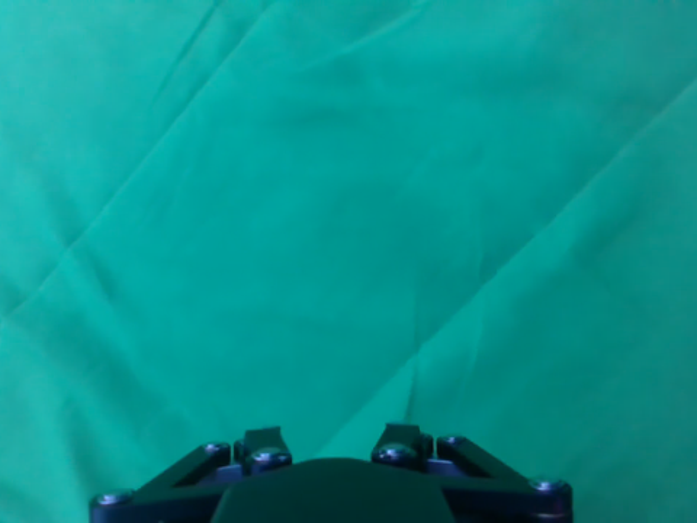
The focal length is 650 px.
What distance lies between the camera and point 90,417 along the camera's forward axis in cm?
38.2

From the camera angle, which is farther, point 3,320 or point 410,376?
point 3,320

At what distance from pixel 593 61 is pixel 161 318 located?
0.260 metres

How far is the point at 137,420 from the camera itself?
1.240ft

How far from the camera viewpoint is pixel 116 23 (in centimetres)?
34.3

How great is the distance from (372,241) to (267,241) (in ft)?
0.185

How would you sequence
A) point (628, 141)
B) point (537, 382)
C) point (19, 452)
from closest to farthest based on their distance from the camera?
point (628, 141), point (537, 382), point (19, 452)

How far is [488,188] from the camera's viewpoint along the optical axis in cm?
32.9

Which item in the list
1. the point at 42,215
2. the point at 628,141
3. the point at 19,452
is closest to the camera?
the point at 628,141

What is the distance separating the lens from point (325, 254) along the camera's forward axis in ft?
1.139

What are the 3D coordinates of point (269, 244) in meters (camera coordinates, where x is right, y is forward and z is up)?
(-0.042, 0.351, 0.009)

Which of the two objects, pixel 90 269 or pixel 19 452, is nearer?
pixel 90 269

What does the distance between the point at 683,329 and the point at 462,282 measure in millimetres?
109

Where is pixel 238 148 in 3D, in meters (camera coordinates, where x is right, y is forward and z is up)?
(-0.058, 0.345, 0.059)

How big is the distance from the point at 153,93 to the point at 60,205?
0.083 meters

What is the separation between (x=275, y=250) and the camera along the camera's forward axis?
0.351 m

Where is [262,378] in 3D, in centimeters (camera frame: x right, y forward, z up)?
(-4.8, 36.3, -6.5)

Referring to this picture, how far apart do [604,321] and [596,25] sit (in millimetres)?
143

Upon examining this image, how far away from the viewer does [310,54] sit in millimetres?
331

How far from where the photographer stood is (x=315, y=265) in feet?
1.144

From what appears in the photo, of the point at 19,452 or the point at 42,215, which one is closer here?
the point at 42,215

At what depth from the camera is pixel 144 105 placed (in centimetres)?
34.8

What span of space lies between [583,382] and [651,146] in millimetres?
122
